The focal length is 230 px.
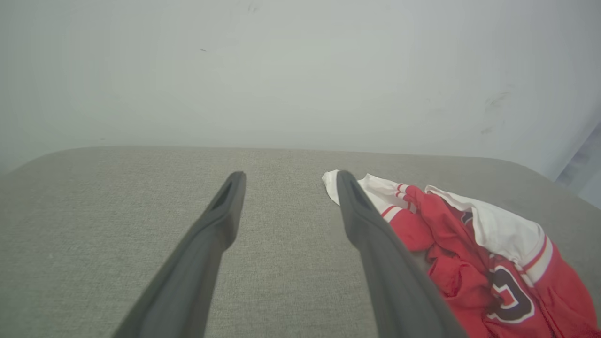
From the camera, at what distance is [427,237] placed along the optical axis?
245mm

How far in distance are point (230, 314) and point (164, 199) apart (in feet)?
0.579

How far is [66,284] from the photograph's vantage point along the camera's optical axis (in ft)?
0.633

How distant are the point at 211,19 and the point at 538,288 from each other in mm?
637

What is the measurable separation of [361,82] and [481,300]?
51.3 centimetres

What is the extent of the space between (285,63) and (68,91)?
502 millimetres

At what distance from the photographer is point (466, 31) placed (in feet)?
1.843

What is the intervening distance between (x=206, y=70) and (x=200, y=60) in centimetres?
2.4

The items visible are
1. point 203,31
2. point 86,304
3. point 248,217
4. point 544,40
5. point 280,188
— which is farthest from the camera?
point 544,40

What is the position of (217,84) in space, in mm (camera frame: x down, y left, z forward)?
(-184, 192, 542)

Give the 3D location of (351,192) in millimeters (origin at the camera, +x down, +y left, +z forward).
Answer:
(12, -21, 90)

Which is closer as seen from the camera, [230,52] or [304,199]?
[304,199]

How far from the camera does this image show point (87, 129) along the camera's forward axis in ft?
1.801

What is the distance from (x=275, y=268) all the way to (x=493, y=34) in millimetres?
777

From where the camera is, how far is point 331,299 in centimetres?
21.0

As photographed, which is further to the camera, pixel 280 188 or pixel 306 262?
pixel 280 188

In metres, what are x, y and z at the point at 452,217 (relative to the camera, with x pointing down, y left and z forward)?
(0.055, -0.153, 0.224)

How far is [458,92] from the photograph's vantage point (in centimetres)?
64.1

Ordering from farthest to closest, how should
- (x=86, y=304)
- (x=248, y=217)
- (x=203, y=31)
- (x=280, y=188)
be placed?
1. (x=203, y=31)
2. (x=280, y=188)
3. (x=248, y=217)
4. (x=86, y=304)

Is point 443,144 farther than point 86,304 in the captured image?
Yes

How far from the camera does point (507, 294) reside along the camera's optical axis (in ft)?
0.592

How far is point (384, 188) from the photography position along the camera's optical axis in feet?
1.052

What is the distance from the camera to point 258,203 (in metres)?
0.306
